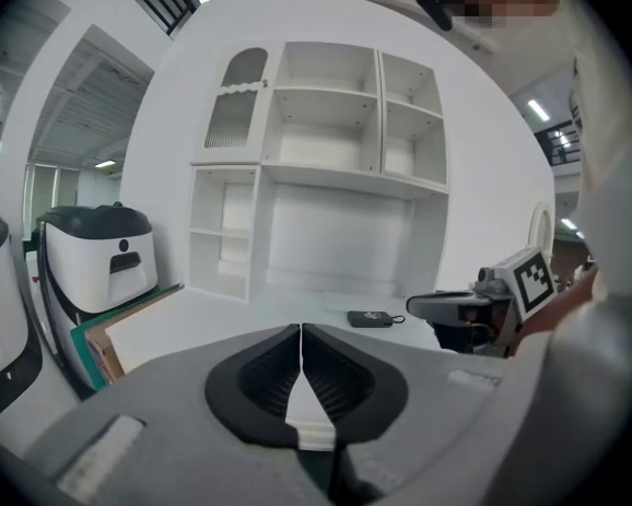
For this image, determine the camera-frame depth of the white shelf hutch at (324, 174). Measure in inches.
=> 21.9 inches
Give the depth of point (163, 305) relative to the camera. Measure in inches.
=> 16.8 inches
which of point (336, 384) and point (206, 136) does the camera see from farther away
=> point (206, 136)
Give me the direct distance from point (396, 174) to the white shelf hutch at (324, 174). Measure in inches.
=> 10.0 inches
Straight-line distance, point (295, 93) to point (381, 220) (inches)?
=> 26.4 inches
